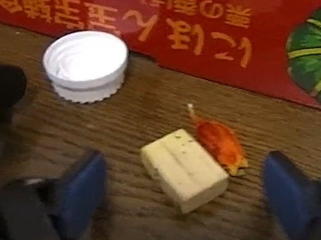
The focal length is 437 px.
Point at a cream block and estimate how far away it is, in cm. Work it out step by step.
Location: (184, 169)
Edge pixels: (160, 188), (206, 150)
Apparent span = sqrt((206 - 160)^2 + (188 - 150)^2) = 60 px
Physical span: about 2.4 cm
Distance from the camera = focal length * physical span / apparent span = 437 * 2.4 / 60 = 17.5 cm
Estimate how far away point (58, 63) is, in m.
0.21
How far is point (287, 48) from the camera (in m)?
0.19
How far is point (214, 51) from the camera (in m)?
0.21
